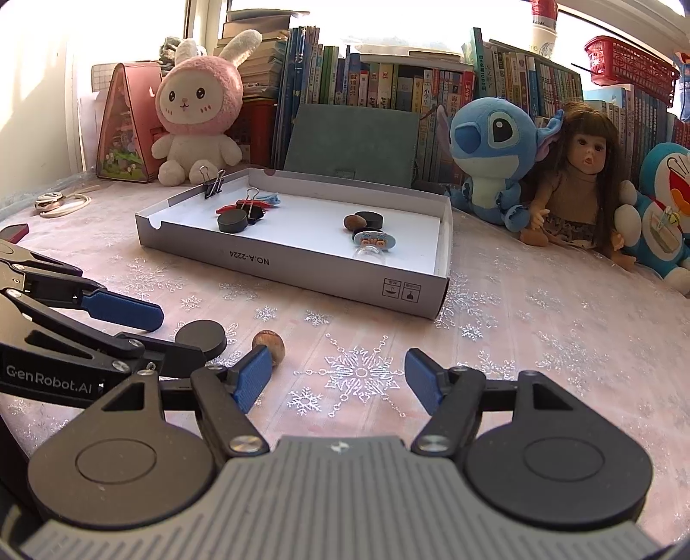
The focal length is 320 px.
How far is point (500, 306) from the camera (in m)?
0.249
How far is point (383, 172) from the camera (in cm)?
49.2
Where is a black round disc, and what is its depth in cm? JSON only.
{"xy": [207, 335], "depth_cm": 18.5}
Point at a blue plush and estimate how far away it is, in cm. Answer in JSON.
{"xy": [492, 138], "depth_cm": 36.3}
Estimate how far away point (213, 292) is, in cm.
23.6
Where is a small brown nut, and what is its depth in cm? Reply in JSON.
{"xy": [274, 337], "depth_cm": 17.9}
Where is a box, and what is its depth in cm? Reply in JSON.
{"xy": [403, 278], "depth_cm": 21.8}
